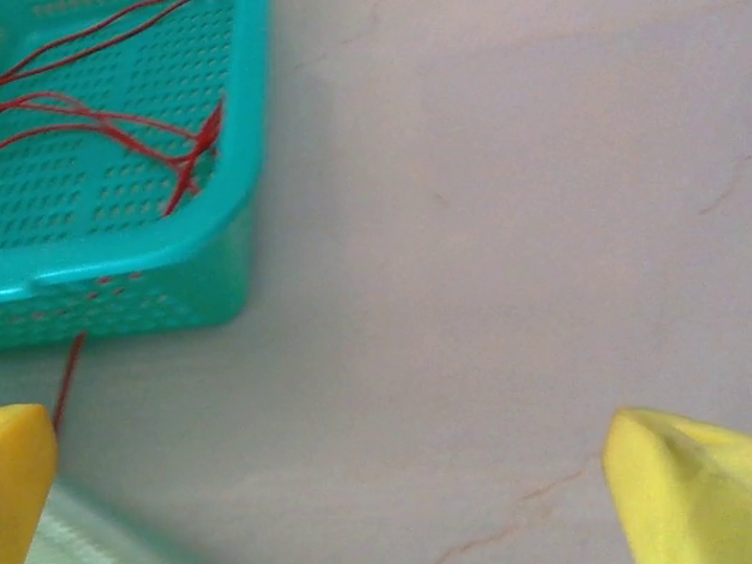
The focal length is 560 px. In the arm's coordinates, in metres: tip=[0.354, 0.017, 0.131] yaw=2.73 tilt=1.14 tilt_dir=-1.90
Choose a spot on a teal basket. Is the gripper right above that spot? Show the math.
Teal basket: at (61, 248)
Going straight down, the gripper lands at: (387, 551)
Error right in the picture ≈ -0.077 m
Error up in the picture ≈ 0.059 m
Picture right, in the arm's axes = (cos(yaw), sin(yaw)) = (cos(2.73), sin(2.73)) = (-0.916, 0.400)
Picture up, in the arm's axes = (-sin(yaw), cos(yaw)) = (-0.400, -0.916)
Move = error right × picture right + error up × picture up = -0.077 × (-0.916, 0.400) + 0.059 × (-0.400, -0.916) = (0.047, -0.085) m
Target = tip + move = (0.354, 0.017) + (0.047, -0.085) = (0.401, -0.068) m
Length of the move = √(0.047² + (-0.085)²) = 0.097 m
Lined up (within 0.02 m)? 0.097 ≥ 0.02, so no
